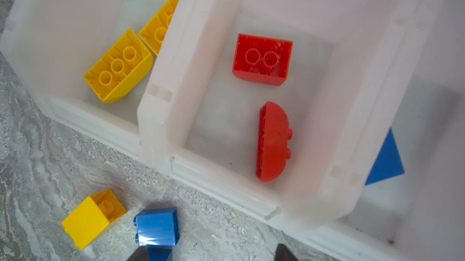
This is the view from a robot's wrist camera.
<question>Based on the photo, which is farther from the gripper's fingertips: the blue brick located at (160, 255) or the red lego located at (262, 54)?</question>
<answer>the red lego</answer>
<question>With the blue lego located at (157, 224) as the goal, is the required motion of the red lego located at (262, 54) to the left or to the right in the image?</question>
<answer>left</answer>
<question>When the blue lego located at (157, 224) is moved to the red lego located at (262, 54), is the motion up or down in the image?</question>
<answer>up</answer>
